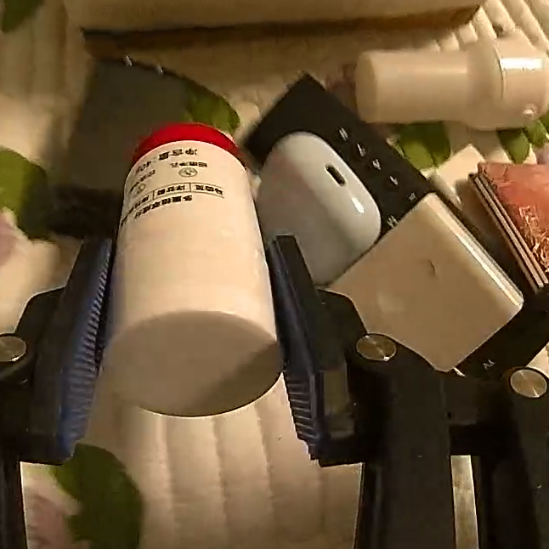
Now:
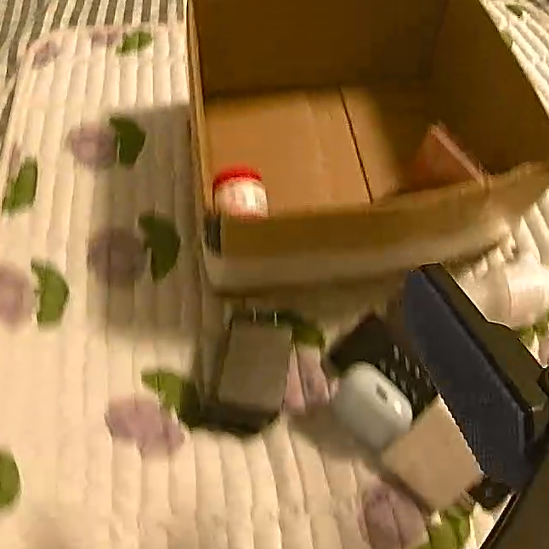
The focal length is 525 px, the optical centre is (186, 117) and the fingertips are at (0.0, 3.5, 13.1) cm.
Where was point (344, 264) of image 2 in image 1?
out of view
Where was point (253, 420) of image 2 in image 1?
[111, 212]
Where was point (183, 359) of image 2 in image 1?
[33, 139]
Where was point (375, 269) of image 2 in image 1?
[308, 8]
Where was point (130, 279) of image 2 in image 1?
out of view
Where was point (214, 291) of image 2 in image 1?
[79, 33]
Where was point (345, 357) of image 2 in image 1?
[268, 137]
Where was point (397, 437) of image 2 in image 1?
[353, 251]
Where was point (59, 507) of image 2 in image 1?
out of view
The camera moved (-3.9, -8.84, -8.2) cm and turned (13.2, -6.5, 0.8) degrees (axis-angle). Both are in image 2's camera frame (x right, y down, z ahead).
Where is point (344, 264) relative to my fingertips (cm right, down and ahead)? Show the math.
In image 1: out of view, so can't triangulate
Depth by eye ≈ 28.5 cm
Right of the camera ≈ 9.1 cm
Down from the camera ≈ 8.5 cm
Offset = (right, down, depth) - fingertips = (9.1, 8.5, 28.5) - (0.0, 3.5, 13.1) = (9.1, 5.0, 15.4) cm
Between the fingers? no
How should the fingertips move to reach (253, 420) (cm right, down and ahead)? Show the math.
In image 1: (111, 212)
Lens distortion: too large to triangulate
Depth by eye ≈ 24.5 cm
Right of the camera ≈ 3.6 cm
Down from the camera ≈ 16.1 cm
Offset = (right, down, depth) - fingertips = (3.6, 16.1, 24.5) - (0.0, 3.5, 13.1) = (3.6, 12.6, 11.4) cm
Between the fingers? no
